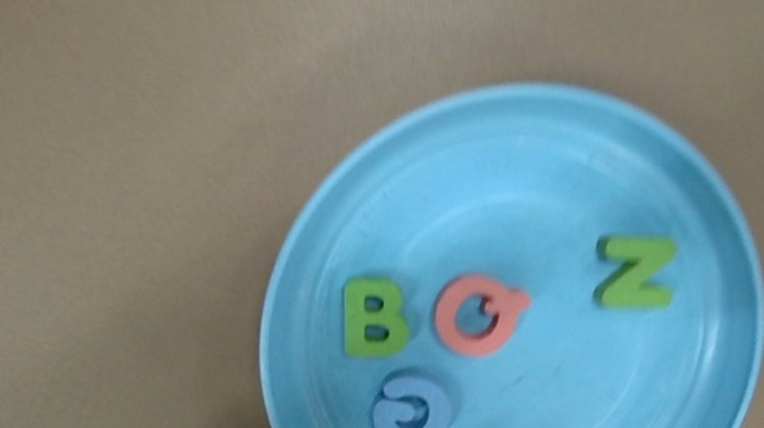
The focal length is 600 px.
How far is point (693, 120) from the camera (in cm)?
25.0
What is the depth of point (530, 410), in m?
0.257
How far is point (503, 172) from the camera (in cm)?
23.4
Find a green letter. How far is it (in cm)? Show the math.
Location: (376, 329)
Endpoints: (376, 278), (376, 355)
Size in the image = 355 - 278 = 77 px
Real size ≈ 3.1 cm
Distance = focal length × real size / size in the image = 600 × 3.1 / 77 = 24.2 cm
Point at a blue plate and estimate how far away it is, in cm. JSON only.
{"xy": [503, 182], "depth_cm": 23.6}
